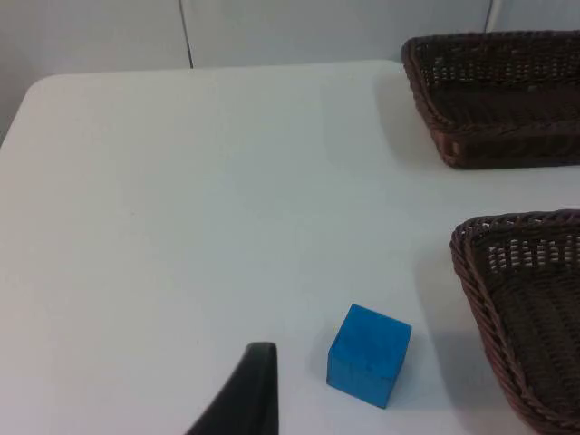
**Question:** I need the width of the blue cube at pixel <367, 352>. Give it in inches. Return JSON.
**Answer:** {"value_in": 2.0}

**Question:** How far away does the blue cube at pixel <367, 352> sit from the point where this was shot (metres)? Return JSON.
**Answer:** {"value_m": 0.403}

